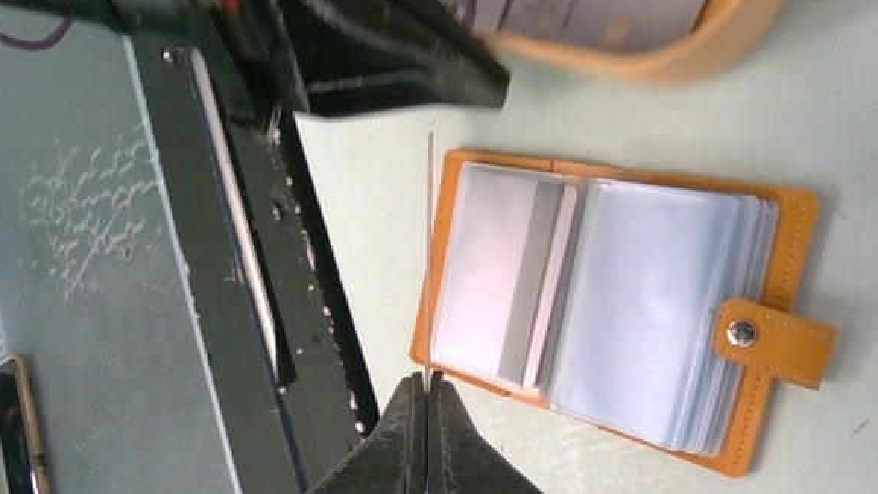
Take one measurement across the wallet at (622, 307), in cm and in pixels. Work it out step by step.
Real span ≈ 17.2 cm
Edge pixels: (427, 274), (833, 344)
Apparent span = √((833 − 427)² + (344 − 274)²) = 412 px
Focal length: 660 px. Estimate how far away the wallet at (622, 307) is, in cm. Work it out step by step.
Depth = focal length × real span / apparent span = 660 × 17.2 / 412 = 27.6 cm
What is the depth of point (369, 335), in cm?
35.1
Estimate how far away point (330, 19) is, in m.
0.199
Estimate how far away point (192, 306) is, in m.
0.444
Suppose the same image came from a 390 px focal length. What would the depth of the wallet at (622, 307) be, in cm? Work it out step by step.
Depth = focal length × real span / apparent span = 390 × 17.2 / 412 = 16.3 cm
